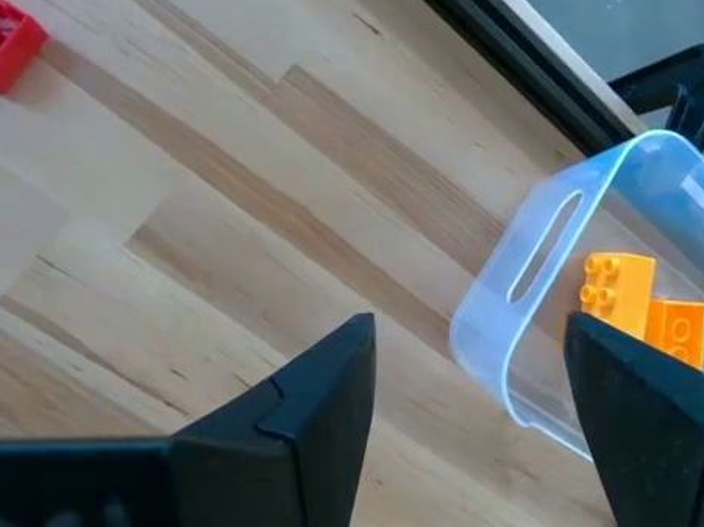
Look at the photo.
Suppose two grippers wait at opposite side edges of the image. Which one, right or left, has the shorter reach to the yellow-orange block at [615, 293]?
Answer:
Right
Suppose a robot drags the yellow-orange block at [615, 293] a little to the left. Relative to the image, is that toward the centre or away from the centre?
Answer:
Toward the centre
